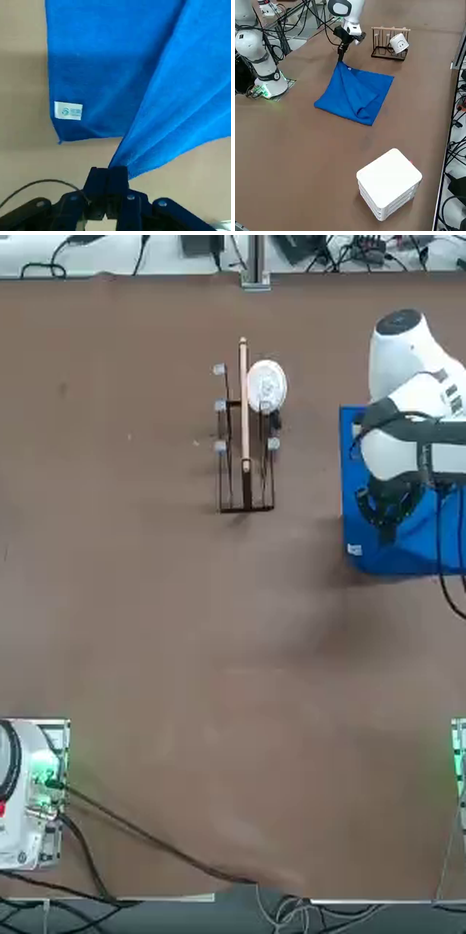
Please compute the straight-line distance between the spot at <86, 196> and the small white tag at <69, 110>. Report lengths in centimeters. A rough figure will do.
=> As the crow flies, the spot at <86, 196> to the small white tag at <69, 110> is 15 centimetres.
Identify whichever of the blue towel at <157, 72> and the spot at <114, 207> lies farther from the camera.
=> Of the blue towel at <157, 72> and the spot at <114, 207>, the one farther from the camera is the blue towel at <157, 72>.
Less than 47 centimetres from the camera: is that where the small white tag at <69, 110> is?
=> Yes
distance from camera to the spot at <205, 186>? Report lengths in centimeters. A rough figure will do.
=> The camera depth at the spot at <205, 186> is 36 centimetres.
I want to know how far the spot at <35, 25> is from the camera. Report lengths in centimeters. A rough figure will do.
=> In this image, the depth of the spot at <35, 25> is roughly 20 centimetres.
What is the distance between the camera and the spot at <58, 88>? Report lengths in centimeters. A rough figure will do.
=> From the viewpoint of this photo, the spot at <58, 88> is 23 centimetres away.
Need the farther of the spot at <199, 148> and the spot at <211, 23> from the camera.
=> Depth comparison of the spot at <199, 148> and the spot at <211, 23>: the farther is the spot at <199, 148>.
